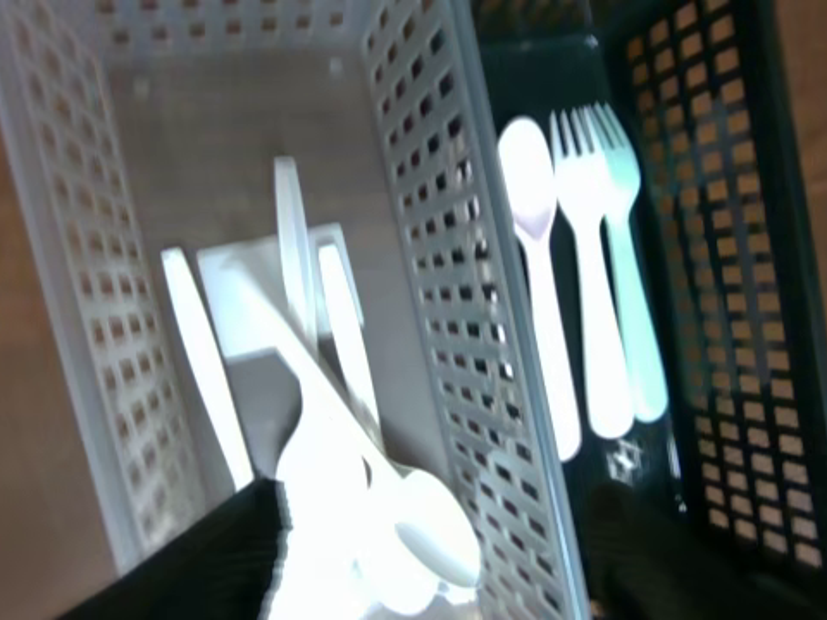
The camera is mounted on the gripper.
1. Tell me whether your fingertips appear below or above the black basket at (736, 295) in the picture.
The fingertips appear below the black basket at (736, 295) in the picture.
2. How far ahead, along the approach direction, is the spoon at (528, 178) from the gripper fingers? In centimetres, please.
17.6 centimetres from the fingertips.
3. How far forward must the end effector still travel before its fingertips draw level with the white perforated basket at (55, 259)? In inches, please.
The white perforated basket at (55, 259) is 2.3 inches ahead.
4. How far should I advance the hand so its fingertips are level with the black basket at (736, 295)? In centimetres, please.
Approximately 14.4 centimetres.
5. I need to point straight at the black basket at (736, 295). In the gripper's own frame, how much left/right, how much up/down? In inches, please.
To line the gripper up with the black basket at (736, 295) in its own frame, it should move 5.1 inches right and 1.0 inches down.
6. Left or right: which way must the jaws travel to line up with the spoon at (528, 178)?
Right, no doubt.
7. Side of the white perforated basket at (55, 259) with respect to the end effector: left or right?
Left, no doubt.
